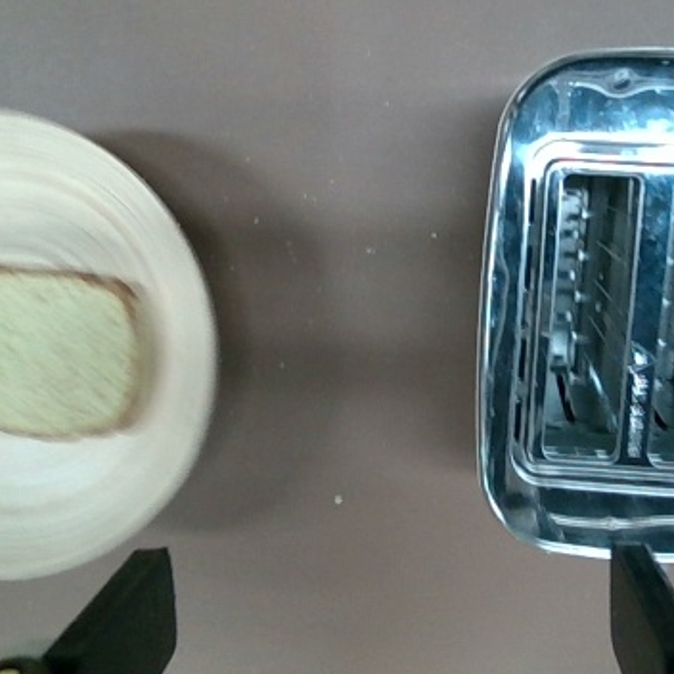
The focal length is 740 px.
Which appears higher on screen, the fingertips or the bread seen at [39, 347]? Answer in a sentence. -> The bread seen at [39, 347] is higher in the picture.
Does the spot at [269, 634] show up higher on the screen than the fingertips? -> No.
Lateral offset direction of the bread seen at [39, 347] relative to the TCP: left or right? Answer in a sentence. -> In the photo, the bread seen at [39, 347] is found to the left of the gripper.
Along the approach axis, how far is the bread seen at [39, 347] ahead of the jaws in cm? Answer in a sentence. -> The axial distance from the jaws to the bread seen at [39, 347] is 33.4 cm.
